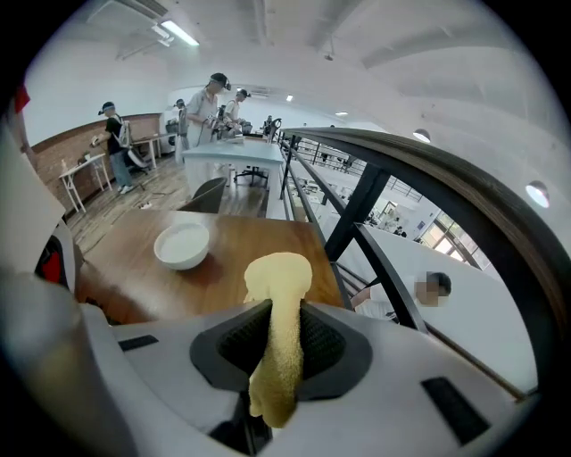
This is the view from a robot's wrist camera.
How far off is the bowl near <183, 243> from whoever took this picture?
It's roughly 0.22 meters from the lens.
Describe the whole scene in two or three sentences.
A gripper holds a yellow cloth in front of a wooden table with a white bowl on it. Behind the table, several people stand near other tables in a large, bright room with white walls. A dark railing runs along the right side, overlooking a lower area.
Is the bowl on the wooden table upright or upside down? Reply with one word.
Upright
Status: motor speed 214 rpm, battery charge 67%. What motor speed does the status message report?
The reported motor speed is 214 rpm.
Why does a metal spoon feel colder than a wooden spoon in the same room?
Metal conducts heat away from your hand faster than wood does.
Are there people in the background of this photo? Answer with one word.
Yes
